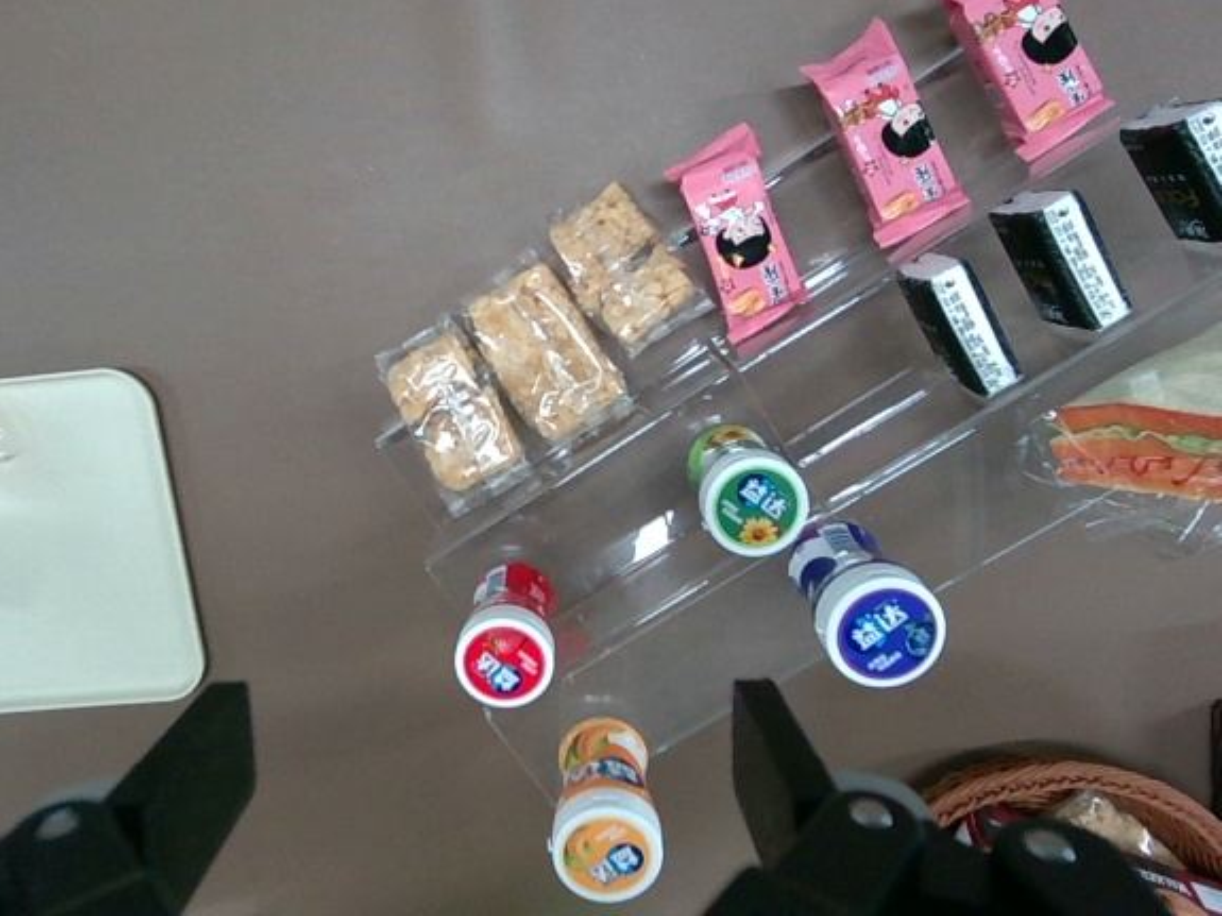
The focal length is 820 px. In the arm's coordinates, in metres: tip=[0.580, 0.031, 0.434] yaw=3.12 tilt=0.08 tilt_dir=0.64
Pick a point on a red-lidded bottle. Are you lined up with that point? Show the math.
Red-lidded bottle: pixel (506, 645)
Going straight down, the gripper lands at: (577, 382)
Error right in the image ≈ -0.036 m
Error up in the image ≈ -0.126 m
Image right, in the arm's axes = (cos(yaw), sin(yaw)) = (cos(3.12), sin(3.12)) = (-1.000, 0.022)
Image up, in the arm's axes = (-sin(yaw), cos(yaw)) = (-0.022, -1.000)
Move = error right × image right + error up × image up = -0.036 × (-1.000, 0.022) + (-0.126) × (-0.022, -1.000) = (0.039, 0.125) m
Target = tip + move = (0.580, 0.031) + (0.039, 0.125) = (0.619, 0.156) m
Distance to move = √(0.039² + 0.125²) = 0.131 m
Lined up (within 0.02 m)? 0.131 ≥ 0.02, so no
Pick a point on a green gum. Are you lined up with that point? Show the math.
Green gum: pixel (749, 492)
Going straight down, the gripper lands at: (577, 382)
Error right in the image ≈ 0.093 m
Error up in the image ≈ -0.042 m
Image right, in the arm's axes = (cos(yaw), sin(yaw)) = (cos(3.12), sin(3.12)) = (-1.000, 0.022)
Image up, in the arm's axes = (-sin(yaw), cos(yaw)) = (-0.022, -1.000)
Move = error right × image right + error up × image up = 0.093 × (-1.000, 0.022) + (-0.042) × (-0.022, -1.000) = (-0.092, 0.044) m
Target = tip + move = (0.580, 0.031) + (-0.092, 0.044) = (0.488, 0.075) m
Distance to move = √((-0.092)² + 0.044²) = 0.102 m
Lined up (within 0.02 m)? 0.102 ≥ 0.02, so no
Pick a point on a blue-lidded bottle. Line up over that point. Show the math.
Blue-lidded bottle: pixel (872, 611)
Going straight down, the gripper lands at: (577, 382)
Error right in the image ≈ 0.138 m
Error up in the image ≈ -0.078 m
Image right, in the arm's axes = (cos(yaw), sin(yaw)) = (cos(3.12), sin(3.12)) = (-1.000, 0.022)
Image up, in the arm's axes = (-sin(yaw), cos(yaw)) = (-0.022, -1.000)
Move = error right × image right + error up × image up = 0.138 × (-1.000, 0.022) + (-0.078) × (-0.022, -1.000) = (-0.136, 0.081) m
Target = tip + move = (0.580, 0.031) + (-0.136, 0.081) = (0.444, 0.112) m
Distance to move = √((-0.136)² + 0.081²) = 0.158 m
Lined up before the move (within 0.02 m)? 0.158 ≥ 0.02, so no
